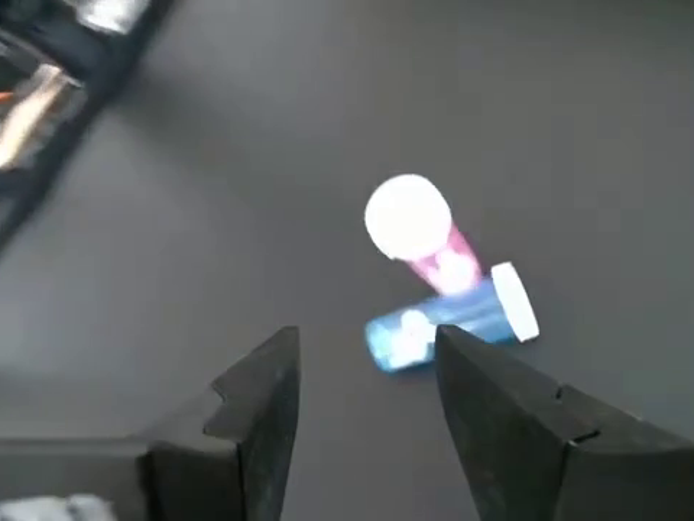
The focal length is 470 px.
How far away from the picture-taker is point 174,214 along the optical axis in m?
0.319

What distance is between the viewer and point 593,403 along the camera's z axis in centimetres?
6.9

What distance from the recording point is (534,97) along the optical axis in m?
0.219

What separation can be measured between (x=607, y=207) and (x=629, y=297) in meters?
0.037

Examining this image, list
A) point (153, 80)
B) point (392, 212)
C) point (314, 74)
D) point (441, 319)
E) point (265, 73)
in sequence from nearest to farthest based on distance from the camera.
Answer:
point (392, 212), point (441, 319), point (314, 74), point (265, 73), point (153, 80)

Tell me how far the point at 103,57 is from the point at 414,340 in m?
0.420

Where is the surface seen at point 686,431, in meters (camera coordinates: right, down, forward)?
(0.107, 0.054, 0.152)

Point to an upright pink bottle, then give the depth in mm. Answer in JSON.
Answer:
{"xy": [409, 217], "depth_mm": 158}

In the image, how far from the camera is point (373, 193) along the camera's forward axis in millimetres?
243

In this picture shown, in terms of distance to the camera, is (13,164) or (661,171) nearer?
(661,171)

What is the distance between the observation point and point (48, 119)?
445 millimetres

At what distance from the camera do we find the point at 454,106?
238 mm

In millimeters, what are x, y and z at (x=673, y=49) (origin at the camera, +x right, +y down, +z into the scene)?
(132, -86, 196)

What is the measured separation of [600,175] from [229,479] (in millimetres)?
190

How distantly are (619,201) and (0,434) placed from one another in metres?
0.420

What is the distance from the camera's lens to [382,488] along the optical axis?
0.189 meters

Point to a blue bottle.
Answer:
[450,322]

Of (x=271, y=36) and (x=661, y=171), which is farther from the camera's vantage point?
(x=271, y=36)

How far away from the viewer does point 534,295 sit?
0.617 feet
